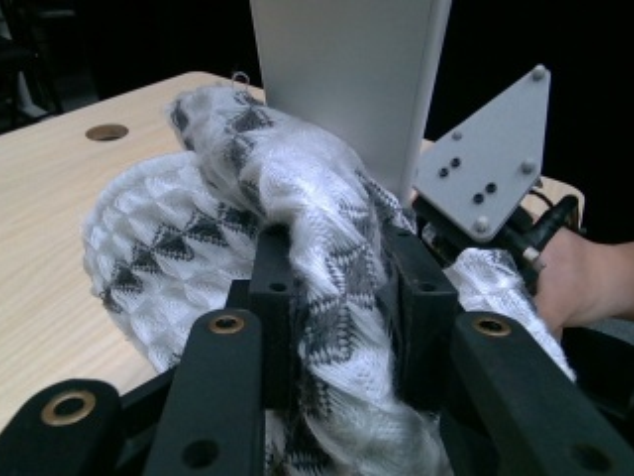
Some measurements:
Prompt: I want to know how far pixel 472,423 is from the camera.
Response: 7.1 cm.

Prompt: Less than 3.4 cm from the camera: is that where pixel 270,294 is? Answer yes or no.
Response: No.

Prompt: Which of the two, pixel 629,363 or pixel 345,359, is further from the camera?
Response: Pixel 629,363.

